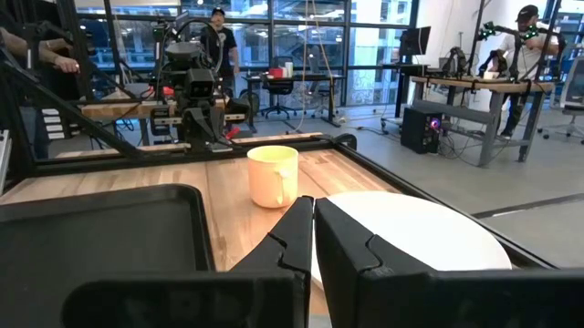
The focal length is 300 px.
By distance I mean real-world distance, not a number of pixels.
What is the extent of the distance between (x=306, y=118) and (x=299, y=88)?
1.510 ft

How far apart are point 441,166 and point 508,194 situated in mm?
698

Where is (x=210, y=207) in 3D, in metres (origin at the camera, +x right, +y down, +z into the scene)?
(-0.139, 0.075, 0.513)

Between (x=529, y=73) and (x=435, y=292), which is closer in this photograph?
(x=435, y=292)

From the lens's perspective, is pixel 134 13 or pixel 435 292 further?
pixel 134 13

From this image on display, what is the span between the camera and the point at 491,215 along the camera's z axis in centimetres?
211.6

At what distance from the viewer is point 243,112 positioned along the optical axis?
595mm

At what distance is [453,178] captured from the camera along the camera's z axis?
273.8 centimetres

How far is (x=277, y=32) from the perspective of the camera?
3.957m

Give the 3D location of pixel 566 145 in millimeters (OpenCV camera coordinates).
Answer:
(3413, -229, 3634)

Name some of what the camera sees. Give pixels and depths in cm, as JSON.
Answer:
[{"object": "plate", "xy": [411, 231], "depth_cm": 43.6}]

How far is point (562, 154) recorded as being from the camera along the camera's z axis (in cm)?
331.0

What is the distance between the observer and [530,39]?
284.6 centimetres

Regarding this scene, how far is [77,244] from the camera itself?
0.405 metres

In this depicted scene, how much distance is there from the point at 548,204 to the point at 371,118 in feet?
8.557

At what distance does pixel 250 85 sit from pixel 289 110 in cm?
68.0

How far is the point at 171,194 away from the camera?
0.536 m

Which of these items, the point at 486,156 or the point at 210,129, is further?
the point at 486,156
